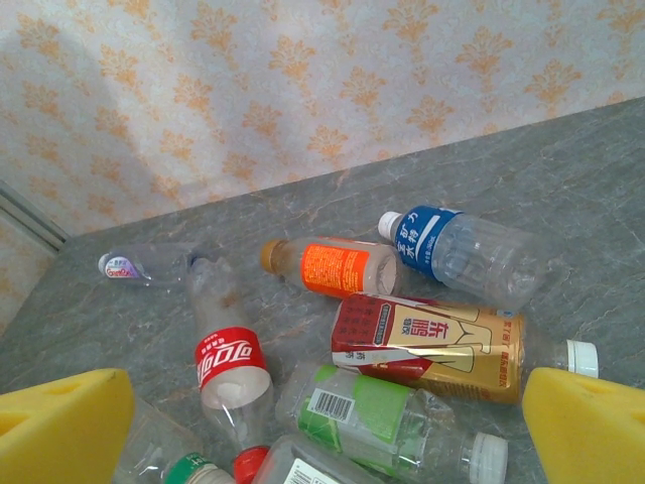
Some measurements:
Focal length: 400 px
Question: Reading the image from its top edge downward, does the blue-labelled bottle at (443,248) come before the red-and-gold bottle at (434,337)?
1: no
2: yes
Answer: 2: yes

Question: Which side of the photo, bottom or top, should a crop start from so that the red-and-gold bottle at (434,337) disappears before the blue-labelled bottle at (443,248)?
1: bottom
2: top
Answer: 1: bottom

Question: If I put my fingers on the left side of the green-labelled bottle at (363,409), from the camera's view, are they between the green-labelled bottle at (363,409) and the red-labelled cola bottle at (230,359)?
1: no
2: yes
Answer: 2: yes

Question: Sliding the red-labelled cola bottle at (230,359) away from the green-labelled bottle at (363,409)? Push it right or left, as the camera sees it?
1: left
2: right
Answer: 1: left

